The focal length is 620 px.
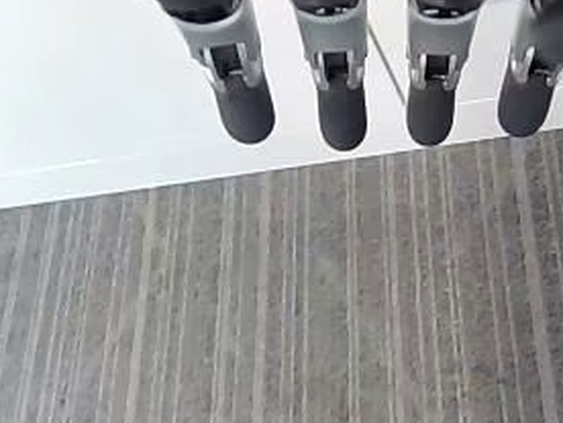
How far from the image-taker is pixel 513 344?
0.572 metres

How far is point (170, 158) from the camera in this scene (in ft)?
2.388

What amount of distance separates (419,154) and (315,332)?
214 millimetres

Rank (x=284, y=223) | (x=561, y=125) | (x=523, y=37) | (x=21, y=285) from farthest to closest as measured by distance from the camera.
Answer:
(x=21, y=285), (x=284, y=223), (x=561, y=125), (x=523, y=37)

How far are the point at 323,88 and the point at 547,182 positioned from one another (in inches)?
19.30

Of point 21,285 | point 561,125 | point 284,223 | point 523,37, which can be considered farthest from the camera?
point 21,285

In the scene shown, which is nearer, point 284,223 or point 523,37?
point 523,37

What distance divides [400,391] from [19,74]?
1.491ft

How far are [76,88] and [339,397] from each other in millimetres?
385

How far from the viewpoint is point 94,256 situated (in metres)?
0.788

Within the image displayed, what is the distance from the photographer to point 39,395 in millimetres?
775

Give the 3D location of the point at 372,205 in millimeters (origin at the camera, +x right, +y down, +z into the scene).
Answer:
(98, -6, 660)

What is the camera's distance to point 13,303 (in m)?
0.818

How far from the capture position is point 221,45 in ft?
0.456

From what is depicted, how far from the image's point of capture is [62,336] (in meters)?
0.781

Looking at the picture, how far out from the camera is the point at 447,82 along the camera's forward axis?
0.166m

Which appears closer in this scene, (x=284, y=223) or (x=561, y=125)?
(x=561, y=125)

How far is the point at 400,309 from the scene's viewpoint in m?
0.625

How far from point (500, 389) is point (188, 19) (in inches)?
21.16

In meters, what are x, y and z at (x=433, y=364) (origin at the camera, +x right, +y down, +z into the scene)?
(0.148, 0.148, 0.601)

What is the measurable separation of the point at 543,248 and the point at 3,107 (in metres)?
0.539

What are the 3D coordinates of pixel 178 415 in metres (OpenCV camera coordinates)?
(-0.098, 0.207, 0.702)
